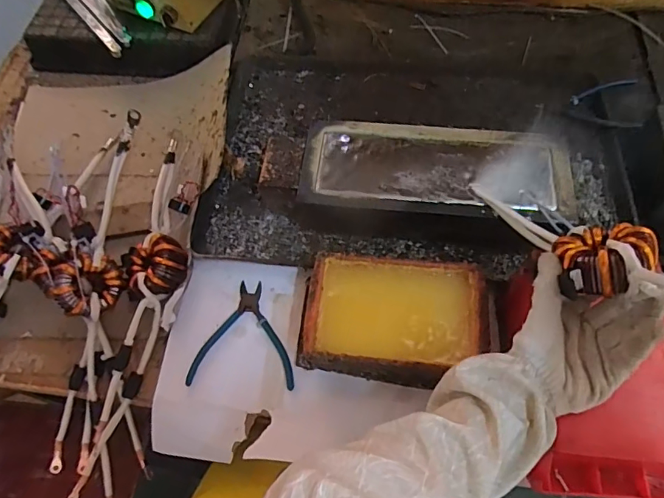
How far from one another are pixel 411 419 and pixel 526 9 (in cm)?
85.0

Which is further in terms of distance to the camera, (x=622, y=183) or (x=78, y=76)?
(x=78, y=76)

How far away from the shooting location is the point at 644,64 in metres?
0.822

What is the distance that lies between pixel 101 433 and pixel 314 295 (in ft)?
0.984

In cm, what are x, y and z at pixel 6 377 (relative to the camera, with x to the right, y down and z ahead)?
(-41.8, 16.5, 60.8)

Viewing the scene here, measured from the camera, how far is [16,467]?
0.649 meters

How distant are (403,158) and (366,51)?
343 mm

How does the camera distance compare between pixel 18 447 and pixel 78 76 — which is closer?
pixel 18 447

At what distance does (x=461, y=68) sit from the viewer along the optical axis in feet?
2.676

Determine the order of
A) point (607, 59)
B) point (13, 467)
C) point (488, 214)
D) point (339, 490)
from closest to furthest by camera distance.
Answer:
point (339, 490) → point (488, 214) → point (13, 467) → point (607, 59)

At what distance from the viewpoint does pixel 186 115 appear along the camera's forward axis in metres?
0.781

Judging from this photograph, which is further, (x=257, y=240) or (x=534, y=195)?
(x=257, y=240)

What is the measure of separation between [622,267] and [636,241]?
0.029 meters

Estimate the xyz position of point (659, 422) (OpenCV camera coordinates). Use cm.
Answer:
(29.5, 15.7, 42.6)

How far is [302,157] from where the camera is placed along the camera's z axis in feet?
2.065

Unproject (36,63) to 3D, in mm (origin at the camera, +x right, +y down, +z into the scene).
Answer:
(-546, -344, 874)

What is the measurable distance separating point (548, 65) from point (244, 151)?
1.766 feet

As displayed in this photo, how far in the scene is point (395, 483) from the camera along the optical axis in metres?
0.324

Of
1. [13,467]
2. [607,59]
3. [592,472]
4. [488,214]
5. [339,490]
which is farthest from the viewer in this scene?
[607,59]

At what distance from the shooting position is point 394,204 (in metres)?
0.586

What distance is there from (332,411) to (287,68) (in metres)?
0.586

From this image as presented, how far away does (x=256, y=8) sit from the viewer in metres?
0.924

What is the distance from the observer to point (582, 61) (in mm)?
816
